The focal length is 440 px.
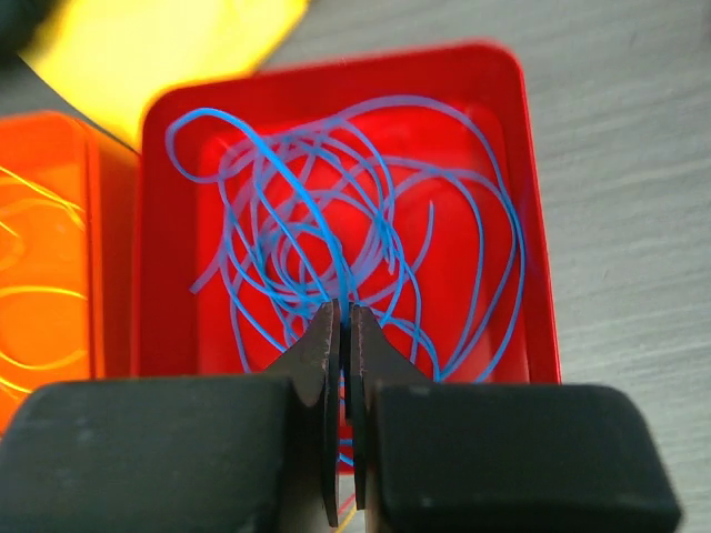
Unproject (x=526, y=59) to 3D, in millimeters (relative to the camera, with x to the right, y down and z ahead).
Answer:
(97, -119, 247)

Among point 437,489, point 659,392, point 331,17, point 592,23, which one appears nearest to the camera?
point 437,489

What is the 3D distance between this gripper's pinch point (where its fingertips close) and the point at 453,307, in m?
0.100

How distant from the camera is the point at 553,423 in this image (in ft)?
0.107

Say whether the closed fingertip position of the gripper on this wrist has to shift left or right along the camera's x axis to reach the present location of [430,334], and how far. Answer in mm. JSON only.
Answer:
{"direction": "right", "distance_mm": 42}

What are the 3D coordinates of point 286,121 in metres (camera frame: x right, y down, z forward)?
(-0.042, -0.085, 0.255)

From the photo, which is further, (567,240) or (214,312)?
(214,312)

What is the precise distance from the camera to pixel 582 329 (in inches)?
8.79

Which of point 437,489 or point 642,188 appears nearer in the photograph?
point 437,489

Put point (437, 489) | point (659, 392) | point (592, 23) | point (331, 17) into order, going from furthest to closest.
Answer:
1. point (331, 17)
2. point (592, 23)
3. point (659, 392)
4. point (437, 489)

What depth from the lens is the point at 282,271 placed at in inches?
9.79

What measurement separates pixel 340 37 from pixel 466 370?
0.694 ft

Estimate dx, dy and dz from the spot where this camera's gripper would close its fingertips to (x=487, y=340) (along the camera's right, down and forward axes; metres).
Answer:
(0.071, 0.021, 0.079)

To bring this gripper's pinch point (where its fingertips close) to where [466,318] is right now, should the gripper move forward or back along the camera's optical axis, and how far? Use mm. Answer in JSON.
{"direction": "forward", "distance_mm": 82}

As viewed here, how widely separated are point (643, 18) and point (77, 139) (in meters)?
0.329

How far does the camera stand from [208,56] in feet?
0.850

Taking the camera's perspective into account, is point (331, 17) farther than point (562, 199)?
Yes

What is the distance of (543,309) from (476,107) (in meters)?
0.123

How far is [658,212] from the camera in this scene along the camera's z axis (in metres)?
0.225

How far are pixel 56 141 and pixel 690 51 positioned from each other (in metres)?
0.359

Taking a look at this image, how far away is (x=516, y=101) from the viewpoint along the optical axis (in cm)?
19.7

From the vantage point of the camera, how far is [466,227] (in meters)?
0.238

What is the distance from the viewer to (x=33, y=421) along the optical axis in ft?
0.107

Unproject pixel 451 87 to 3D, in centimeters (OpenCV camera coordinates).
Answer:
(5.0, -9.4, 22.8)

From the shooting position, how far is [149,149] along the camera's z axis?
0.711ft

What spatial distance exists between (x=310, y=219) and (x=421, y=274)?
0.232 feet

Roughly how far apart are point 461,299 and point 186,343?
153mm
